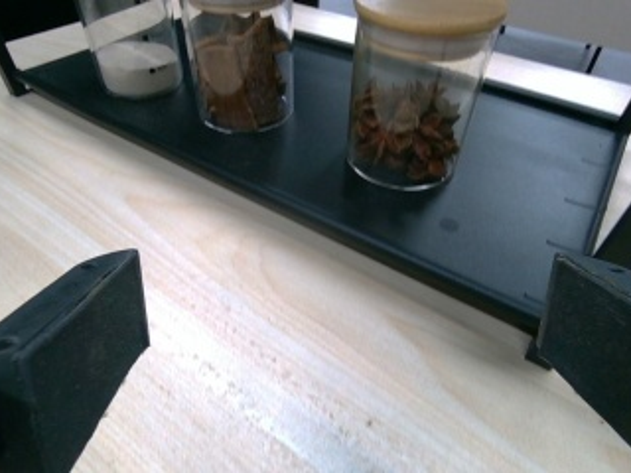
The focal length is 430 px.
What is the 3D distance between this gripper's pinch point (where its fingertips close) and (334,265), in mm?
94

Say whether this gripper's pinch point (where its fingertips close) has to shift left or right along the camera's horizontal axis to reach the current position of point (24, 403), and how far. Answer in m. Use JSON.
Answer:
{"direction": "left", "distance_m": 0.039}

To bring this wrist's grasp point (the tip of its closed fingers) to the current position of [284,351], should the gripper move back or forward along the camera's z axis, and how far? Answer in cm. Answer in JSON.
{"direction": "forward", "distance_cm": 5.9}

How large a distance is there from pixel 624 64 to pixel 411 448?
8.207 ft

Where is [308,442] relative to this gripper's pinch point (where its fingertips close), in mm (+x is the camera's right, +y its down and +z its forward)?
(-7, 64, 34)

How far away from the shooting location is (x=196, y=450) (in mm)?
143

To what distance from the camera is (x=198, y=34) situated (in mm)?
235

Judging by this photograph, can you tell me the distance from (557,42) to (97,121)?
2.508m

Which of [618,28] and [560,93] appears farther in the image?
[618,28]

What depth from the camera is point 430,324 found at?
0.184 meters

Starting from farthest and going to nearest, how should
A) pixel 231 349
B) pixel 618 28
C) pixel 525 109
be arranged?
pixel 618 28 → pixel 525 109 → pixel 231 349

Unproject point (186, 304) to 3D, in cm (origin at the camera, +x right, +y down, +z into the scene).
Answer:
(-5.7, 3.0, 18.6)

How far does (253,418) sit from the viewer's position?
15.2 centimetres

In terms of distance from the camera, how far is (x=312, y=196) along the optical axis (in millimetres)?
228

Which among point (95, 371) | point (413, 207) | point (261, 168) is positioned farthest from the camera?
point (261, 168)

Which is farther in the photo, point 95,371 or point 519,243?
point 519,243

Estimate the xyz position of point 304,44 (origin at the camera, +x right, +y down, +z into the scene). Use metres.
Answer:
(-0.010, -0.168, 0.374)

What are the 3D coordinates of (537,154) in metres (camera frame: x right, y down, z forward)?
(0.132, -0.049, 0.260)

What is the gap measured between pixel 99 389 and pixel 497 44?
2490mm

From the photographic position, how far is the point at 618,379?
0.246 ft

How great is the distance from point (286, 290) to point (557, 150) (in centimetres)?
19.0

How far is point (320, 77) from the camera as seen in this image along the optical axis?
0.330m

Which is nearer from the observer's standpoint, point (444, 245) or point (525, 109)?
point (444, 245)

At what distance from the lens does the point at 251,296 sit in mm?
191

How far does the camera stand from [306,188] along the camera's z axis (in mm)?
233
